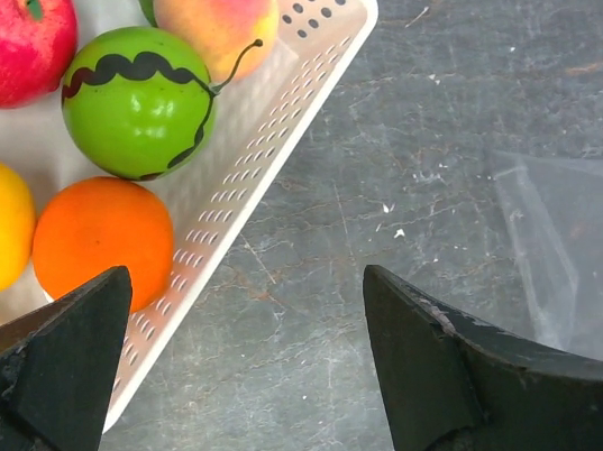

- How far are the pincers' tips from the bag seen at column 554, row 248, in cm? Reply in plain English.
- The bag seen at column 554, row 248 lies roughly 42.8 centimetres from the fingertips.
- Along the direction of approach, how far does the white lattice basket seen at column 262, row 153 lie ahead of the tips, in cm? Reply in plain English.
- Projected onto the approach axis, the distance from the fingertips to the white lattice basket seen at column 262, row 153 comes to 12.0 centimetres.
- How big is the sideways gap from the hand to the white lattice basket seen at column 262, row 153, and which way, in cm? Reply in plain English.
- To line the gripper up with the white lattice basket seen at column 262, row 153, it needs to move 1.0 centimetres right.
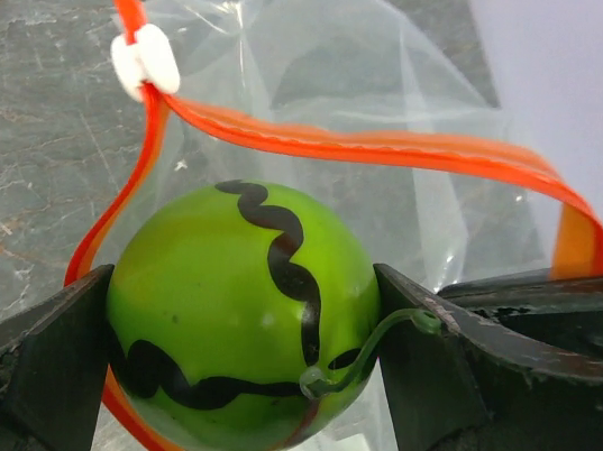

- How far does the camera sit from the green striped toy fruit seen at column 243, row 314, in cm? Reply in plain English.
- The camera sees the green striped toy fruit seen at column 243, row 314 at a depth of 9.8 centimetres.
